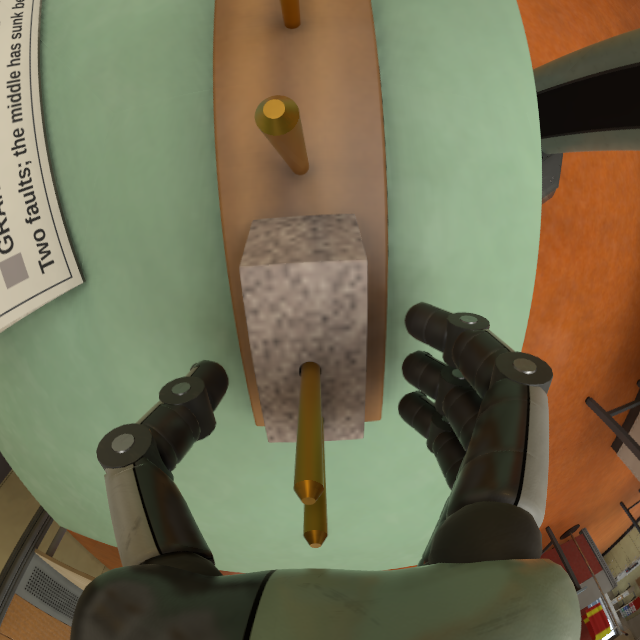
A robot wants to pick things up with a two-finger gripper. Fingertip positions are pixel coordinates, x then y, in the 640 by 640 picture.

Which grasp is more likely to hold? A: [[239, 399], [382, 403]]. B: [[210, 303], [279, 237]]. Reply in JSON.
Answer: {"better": "A", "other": "finger_hits_object"}

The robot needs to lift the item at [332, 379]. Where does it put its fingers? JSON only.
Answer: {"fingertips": [[233, 416], [384, 396]]}

